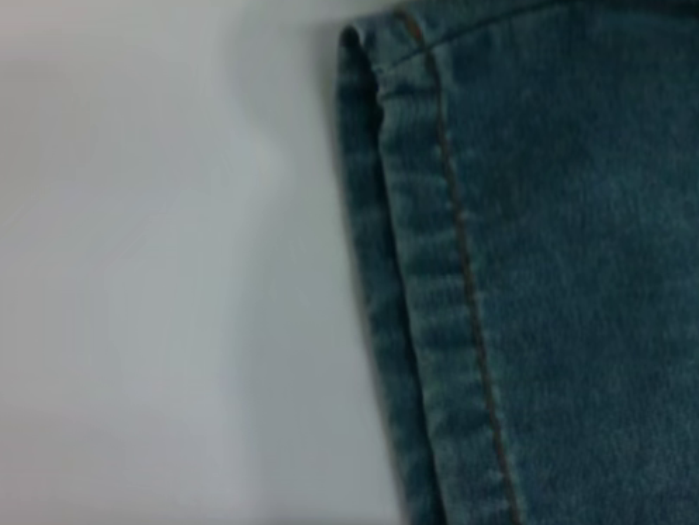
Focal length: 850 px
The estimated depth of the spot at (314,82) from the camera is 22.4 cm.
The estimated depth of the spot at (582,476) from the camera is 21.2 cm.
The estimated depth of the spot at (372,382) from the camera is 21.3 cm.
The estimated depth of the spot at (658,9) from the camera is 22.9 cm.
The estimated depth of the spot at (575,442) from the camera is 21.3 cm.
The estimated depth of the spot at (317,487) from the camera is 20.8 cm.
